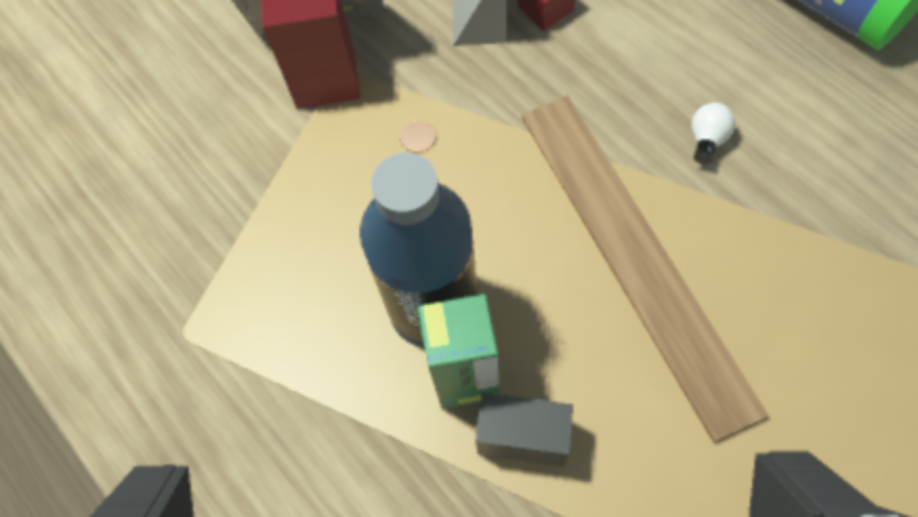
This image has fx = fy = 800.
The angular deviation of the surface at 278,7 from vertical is 90°.
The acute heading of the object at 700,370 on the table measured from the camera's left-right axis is 65°.
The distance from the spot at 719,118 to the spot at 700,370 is 6.4 inches.
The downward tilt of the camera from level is 65°.
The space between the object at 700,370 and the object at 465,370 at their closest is 3.6 inches.
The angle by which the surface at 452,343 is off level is 0°.
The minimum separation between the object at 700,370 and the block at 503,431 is 2.7 inches.
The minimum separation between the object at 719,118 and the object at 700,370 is 1.8 inches.
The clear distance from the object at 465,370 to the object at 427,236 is 0.2 inches.
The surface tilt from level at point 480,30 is 90°.
